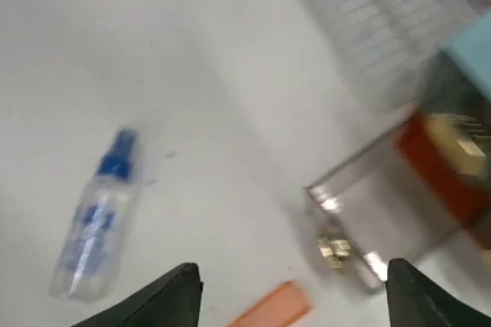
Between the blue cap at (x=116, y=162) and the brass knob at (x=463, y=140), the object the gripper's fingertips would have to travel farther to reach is the blue cap.
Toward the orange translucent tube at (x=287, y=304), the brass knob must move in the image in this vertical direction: down.
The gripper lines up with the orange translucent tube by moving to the left.
